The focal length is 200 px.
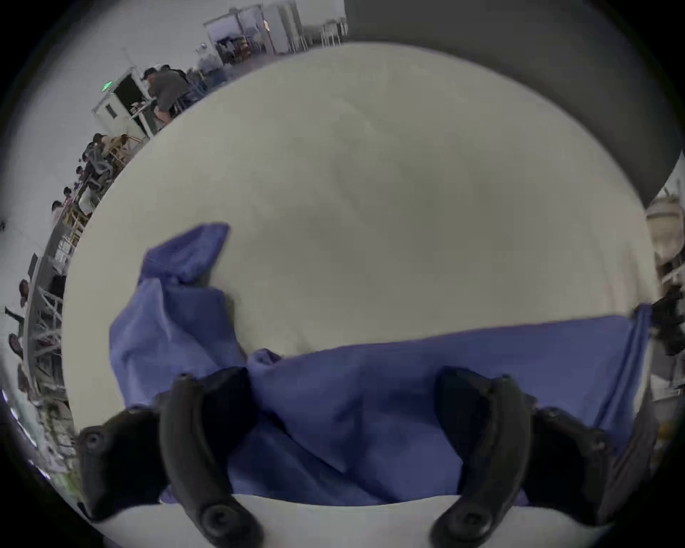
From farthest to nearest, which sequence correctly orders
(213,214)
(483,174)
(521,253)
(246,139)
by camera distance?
(246,139) → (213,214) → (483,174) → (521,253)

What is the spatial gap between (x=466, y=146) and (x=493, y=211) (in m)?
0.093

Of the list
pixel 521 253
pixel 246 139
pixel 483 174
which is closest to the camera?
pixel 521 253

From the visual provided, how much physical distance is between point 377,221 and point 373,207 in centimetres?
1.1

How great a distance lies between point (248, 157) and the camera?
0.671 feet

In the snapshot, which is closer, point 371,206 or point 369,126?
point 371,206

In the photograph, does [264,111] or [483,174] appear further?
[264,111]

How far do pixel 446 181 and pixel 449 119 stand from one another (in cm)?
13.3

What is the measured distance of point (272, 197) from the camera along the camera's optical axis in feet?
0.553

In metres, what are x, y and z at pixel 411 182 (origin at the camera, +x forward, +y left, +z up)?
(0.153, -0.058, 0.077)

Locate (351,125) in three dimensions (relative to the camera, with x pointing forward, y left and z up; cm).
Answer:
(19.8, -1.1, 17.5)

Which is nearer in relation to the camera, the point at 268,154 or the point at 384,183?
the point at 384,183

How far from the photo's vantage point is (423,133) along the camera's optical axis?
0.178 meters

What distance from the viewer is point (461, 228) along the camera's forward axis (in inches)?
5.19

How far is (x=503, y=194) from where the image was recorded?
137 mm

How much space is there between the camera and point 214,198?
18.6 centimetres

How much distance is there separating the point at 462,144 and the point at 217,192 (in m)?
0.276

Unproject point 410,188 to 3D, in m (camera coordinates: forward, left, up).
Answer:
(0.151, -0.055, 0.071)

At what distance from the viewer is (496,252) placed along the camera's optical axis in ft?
0.409

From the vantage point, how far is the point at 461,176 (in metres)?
0.149

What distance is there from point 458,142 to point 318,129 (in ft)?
0.533

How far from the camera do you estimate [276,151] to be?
0.199 metres

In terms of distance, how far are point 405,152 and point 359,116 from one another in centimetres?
9.7
